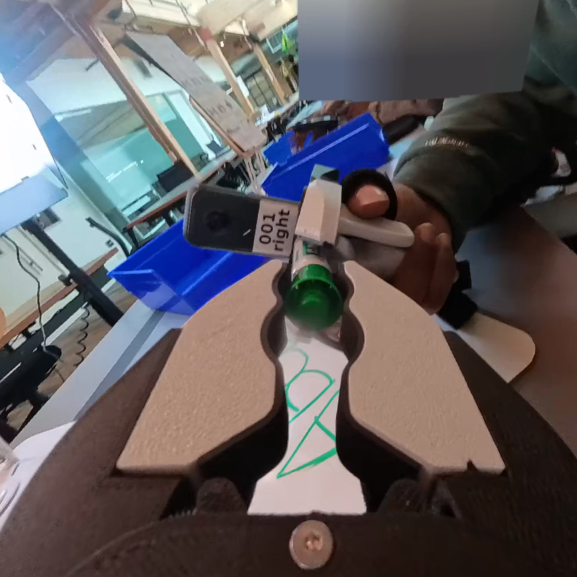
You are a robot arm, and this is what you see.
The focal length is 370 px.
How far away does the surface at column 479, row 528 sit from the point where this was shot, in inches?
~2.1 in
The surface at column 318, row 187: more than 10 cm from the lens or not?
Yes
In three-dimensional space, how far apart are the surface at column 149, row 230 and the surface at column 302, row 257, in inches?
~205.3 in
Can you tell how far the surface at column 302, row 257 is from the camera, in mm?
~138 mm
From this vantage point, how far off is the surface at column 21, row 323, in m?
~1.767 m
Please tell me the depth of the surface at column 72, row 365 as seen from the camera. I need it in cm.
~313.7 cm
